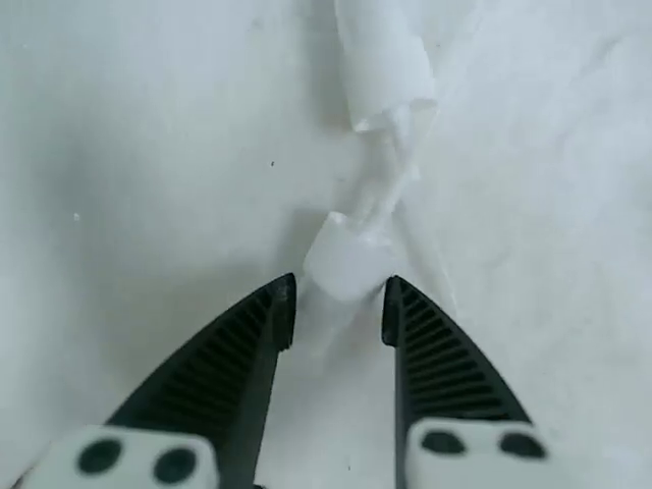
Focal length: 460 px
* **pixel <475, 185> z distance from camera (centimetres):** 14
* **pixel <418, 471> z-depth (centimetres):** 7
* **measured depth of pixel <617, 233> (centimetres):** 13
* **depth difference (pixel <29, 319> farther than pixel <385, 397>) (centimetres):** 4
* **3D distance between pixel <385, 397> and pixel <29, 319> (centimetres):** 14
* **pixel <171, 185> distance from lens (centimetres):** 17
